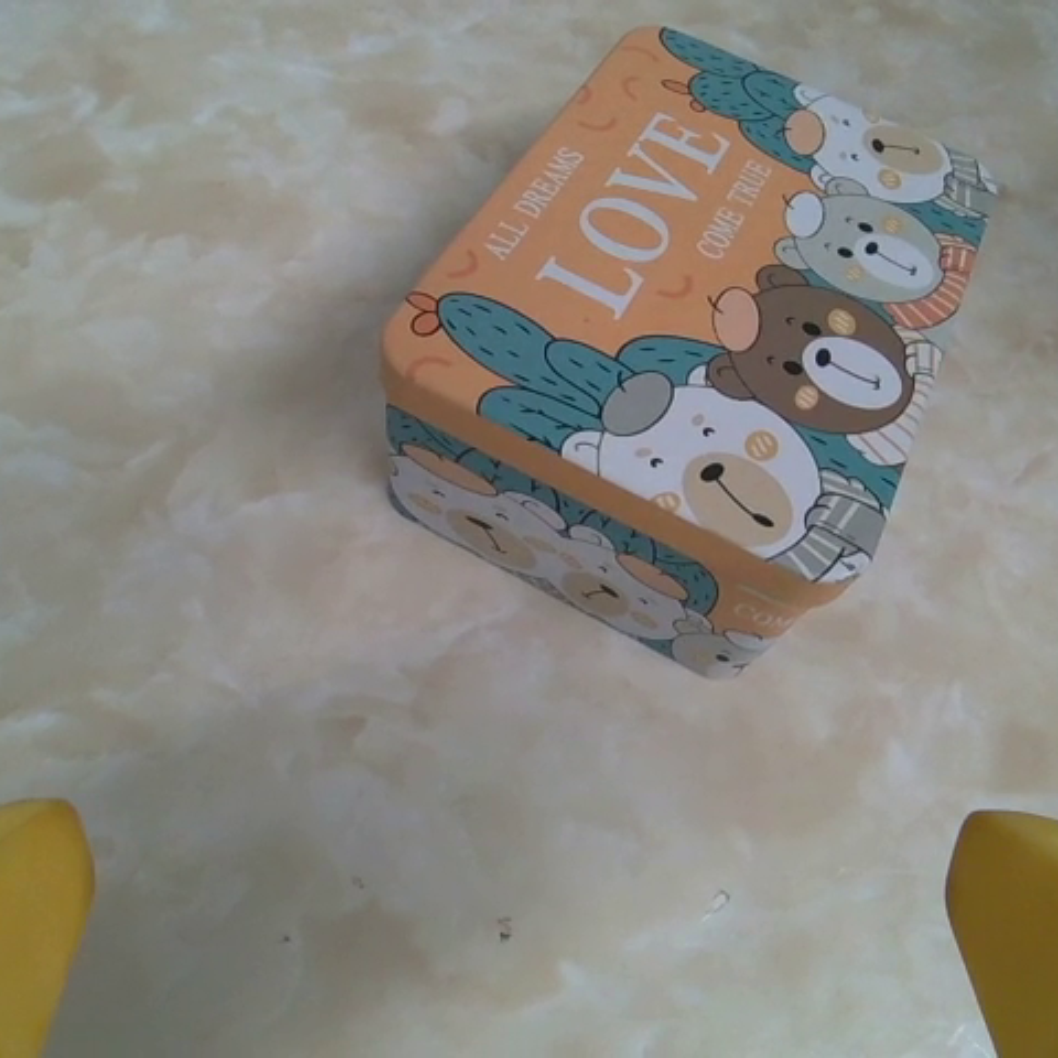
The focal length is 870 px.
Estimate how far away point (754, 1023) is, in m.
0.215
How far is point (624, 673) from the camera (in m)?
0.255
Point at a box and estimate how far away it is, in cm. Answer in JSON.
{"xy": [662, 369], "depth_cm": 21.6}
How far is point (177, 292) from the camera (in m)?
0.301
